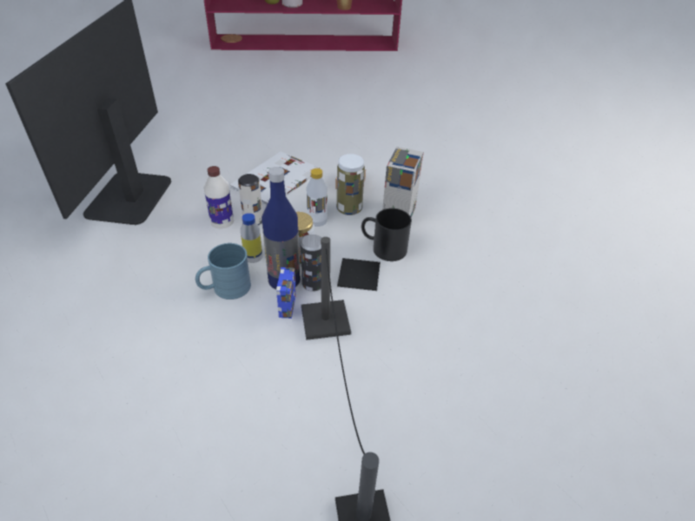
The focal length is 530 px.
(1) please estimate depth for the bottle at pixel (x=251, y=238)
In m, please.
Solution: approx. 1.22 meters
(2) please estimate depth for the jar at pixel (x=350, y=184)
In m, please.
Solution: approx. 1.35 meters
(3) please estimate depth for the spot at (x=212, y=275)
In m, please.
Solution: approx. 1.16 meters
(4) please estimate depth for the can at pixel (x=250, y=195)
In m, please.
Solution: approx. 1.31 meters
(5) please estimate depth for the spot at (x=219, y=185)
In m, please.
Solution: approx. 1.29 meters
